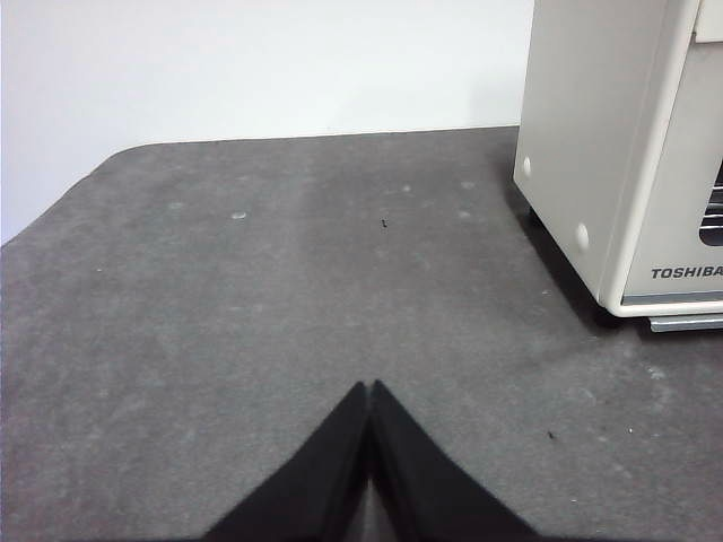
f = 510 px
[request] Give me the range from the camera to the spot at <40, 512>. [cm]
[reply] 23.7 centimeters
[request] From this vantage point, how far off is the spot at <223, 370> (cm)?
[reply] 31.3 centimeters
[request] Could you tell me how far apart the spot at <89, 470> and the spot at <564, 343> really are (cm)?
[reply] 27.4 centimeters
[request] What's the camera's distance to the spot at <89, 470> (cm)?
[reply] 25.7 centimeters
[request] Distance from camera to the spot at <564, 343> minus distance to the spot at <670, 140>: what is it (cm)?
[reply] 7.6 centimeters
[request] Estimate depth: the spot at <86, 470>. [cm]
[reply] 25.7 centimeters
